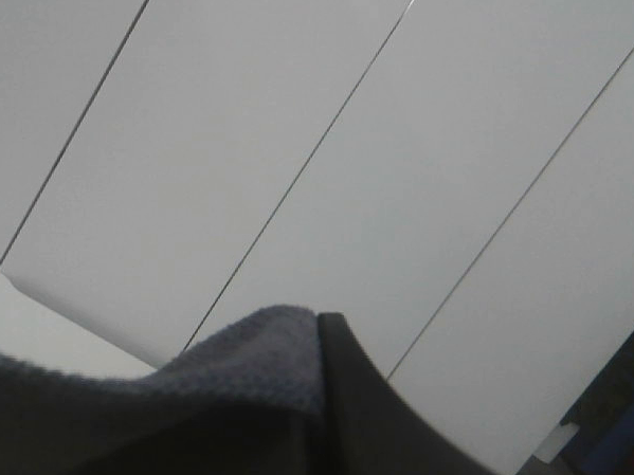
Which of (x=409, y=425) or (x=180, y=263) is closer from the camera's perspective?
(x=409, y=425)

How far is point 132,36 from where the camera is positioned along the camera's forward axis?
0.645 meters

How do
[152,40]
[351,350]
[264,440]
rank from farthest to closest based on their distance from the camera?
[152,40] > [351,350] > [264,440]

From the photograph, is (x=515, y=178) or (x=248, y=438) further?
(x=515, y=178)

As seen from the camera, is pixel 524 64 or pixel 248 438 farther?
pixel 524 64

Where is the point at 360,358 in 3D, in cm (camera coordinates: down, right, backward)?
(2.2, 0.8, -9.6)

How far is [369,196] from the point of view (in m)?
0.704

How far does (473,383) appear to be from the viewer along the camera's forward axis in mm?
795

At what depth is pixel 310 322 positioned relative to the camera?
11.3 centimetres

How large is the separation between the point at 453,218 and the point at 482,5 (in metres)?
0.267

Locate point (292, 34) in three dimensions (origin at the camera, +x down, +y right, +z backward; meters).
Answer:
(-0.250, -0.030, -0.645)

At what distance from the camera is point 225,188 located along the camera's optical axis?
70.2 centimetres

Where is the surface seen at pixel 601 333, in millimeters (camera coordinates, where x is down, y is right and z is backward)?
(137, 407, -776)

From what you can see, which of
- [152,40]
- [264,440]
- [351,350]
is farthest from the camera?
[152,40]

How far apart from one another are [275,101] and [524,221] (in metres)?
0.369

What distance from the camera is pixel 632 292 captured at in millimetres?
759

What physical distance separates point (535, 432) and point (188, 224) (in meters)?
0.600

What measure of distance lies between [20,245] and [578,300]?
774mm

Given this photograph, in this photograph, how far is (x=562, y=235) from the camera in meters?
0.729

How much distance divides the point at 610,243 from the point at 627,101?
191 mm

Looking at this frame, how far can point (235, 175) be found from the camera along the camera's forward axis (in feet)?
2.286

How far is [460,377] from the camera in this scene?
792 millimetres

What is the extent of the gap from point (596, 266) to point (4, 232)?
0.807m
